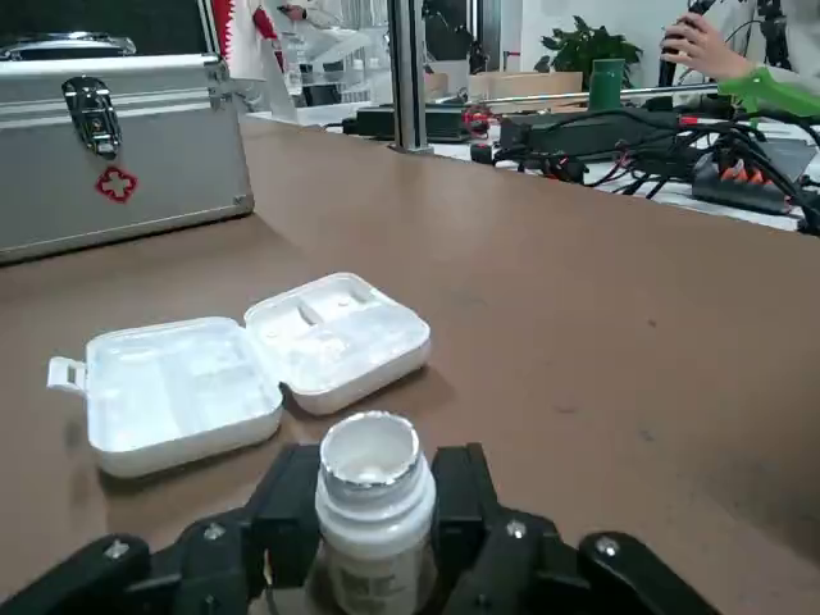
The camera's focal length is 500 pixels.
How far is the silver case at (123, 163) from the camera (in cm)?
43.6
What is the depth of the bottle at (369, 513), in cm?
11.8
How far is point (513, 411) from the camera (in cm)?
22.7
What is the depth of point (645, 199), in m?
0.518
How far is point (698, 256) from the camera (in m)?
0.376
